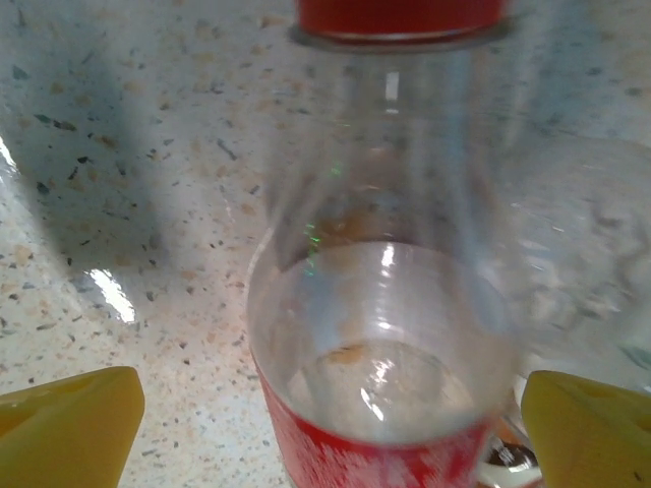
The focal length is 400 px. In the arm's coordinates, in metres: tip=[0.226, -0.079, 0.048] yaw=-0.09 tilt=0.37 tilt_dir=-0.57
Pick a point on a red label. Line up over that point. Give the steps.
Red label: pixel (321, 460)
Where the gripper would land: (330, 388)
Gap right in the picture ≈ -0.007 m
Gap up in the picture ≈ -0.002 m
Picture right, in the arm's axes = (cos(yaw), sin(yaw)) = (cos(-0.09), sin(-0.09)) = (0.996, -0.090)
Picture up, in the arm's axes = (-sin(yaw), cos(yaw)) = (0.090, 0.996)
Move = gap right × picture right + gap up × picture up = -0.007 × (0.996, -0.090) + (-0.002) × (0.090, 0.996) = (-0.007, -0.001) m
New position = tip + move = (0.226, -0.079) + (-0.007, -0.001) = (0.219, -0.080) m
Length of the move = √((-0.007)² + (-0.001)²) = 0.007 m
Lined up before the move (within 0.02 m)? 0.007 < 0.02, so yes
